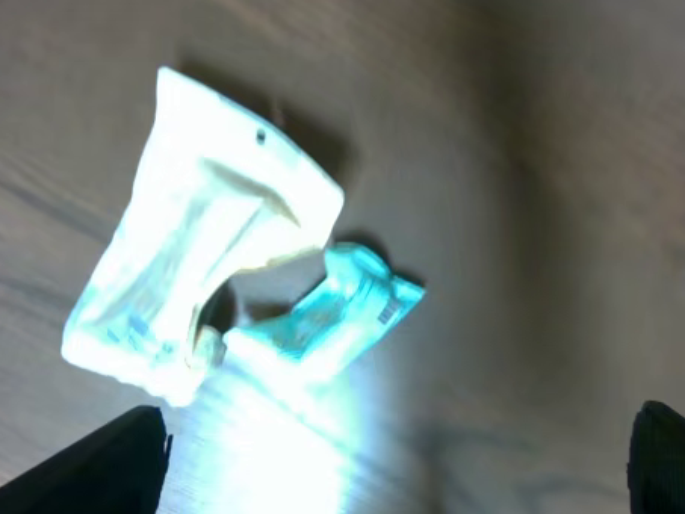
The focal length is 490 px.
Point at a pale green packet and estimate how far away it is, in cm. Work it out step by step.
Location: (304, 343)
Edges: (263, 370), (387, 266)
Size in pixels = √((387 − 263)² + (370 − 266)²) = 162 px
True size ≈ 11.2 cm
Depth = focal length × true size / size in pixels = 490 × 11.2 / 162 = 33.9 cm
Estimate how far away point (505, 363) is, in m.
0.380
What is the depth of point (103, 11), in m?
0.354
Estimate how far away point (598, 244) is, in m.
0.373
